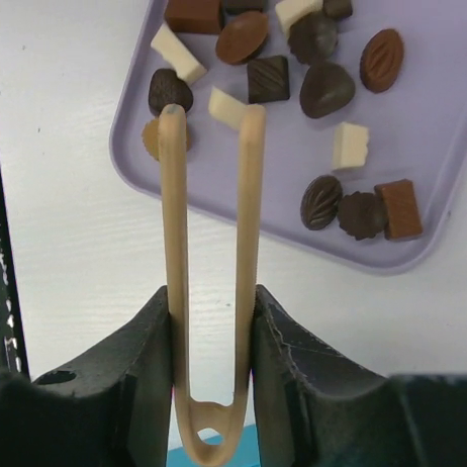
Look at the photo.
From fingertips to the lavender tray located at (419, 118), what's the distance?
[A] 20 centimeters
[B] 39 centimeters
Answer: A
Side offset from my fingertips to the cream-white chocolate located at (167, 44)?
[A] 3 centimeters right
[B] 3 centimeters left
Answer: B
How much reach is still needed along the approach axis to get level with the cream-white chocolate located at (167, 44)?
[A] 19 centimeters
[B] 10 centimeters
Answer: A
